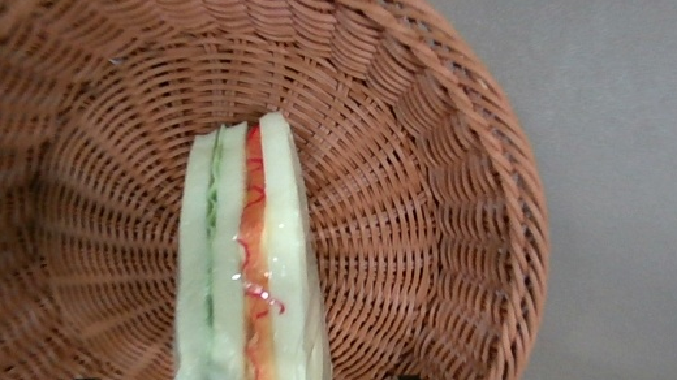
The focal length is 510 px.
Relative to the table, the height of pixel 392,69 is four centimetres.
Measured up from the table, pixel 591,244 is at zero centimetres.
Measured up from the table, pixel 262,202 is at seven centimetres.
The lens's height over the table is twenty-six centimetres.
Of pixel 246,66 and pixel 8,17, pixel 8,17 is higher.
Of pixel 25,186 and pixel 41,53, pixel 25,186 is lower.
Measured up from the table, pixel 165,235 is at two centimetres.
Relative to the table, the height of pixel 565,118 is zero centimetres.
